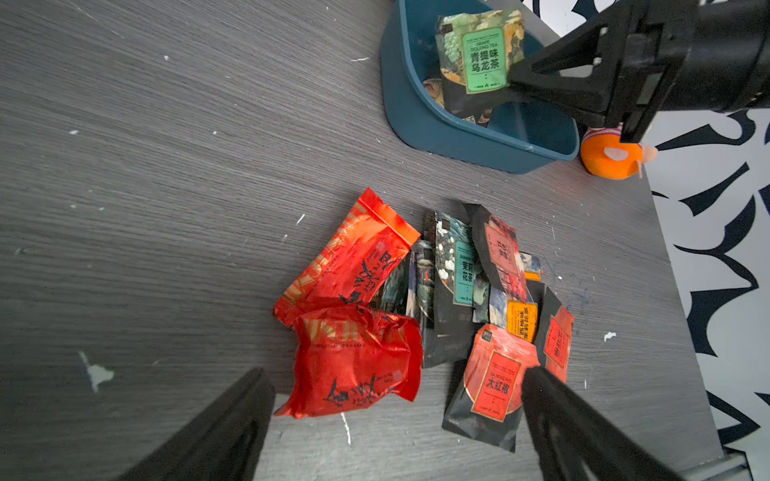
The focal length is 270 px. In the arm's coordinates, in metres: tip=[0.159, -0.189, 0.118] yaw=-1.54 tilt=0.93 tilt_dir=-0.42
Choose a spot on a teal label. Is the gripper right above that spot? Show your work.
Teal label: pixel (458, 271)
Where the gripper would land: (327, 366)
Error right in the image: about 0.102 m
Error up in the image: about 0.061 m
Image right, in the arm's axes = (cos(yaw), sin(yaw)) = (cos(-1.54), sin(-1.54)) = (0.031, -1.000)
Image up, in the arm's axes = (-sin(yaw), cos(yaw)) = (1.000, 0.031)
Move = error right * image right + error up * image up = 0.102 * (0.031, -1.000) + 0.061 * (1.000, 0.031) = (0.064, -0.100) m
New position = tip + move = (0.159, -0.189) + (0.064, -0.100) = (0.223, -0.289) m
Length of the move = sqrt(0.064^2 + (-0.100)^2) = 0.119 m
Lined up (within 0.02 m)? 0.119 >= 0.02, so no
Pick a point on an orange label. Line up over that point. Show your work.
Orange label: pixel (520, 319)
Where the gripper would land: (327, 366)
Error right in the image: about 0.185 m
Error up in the image: about 0.028 m
Image right, in the arm's axes = (cos(yaw), sin(yaw)) = (cos(-1.54), sin(-1.54)) = (0.031, -1.000)
Image up, in the arm's axes = (-sin(yaw), cos(yaw)) = (1.000, 0.031)
Move = error right * image right + error up * image up = 0.185 * (0.031, -1.000) + 0.028 * (1.000, 0.031) = (0.034, -0.184) m
New position = tip + move = (0.159, -0.189) + (0.034, -0.184) = (0.193, -0.373) m
Length of the move = sqrt(0.034^2 + (-0.184)^2) = 0.187 m
Lined up before moving (within 0.02 m)? 0.187 >= 0.02, so no
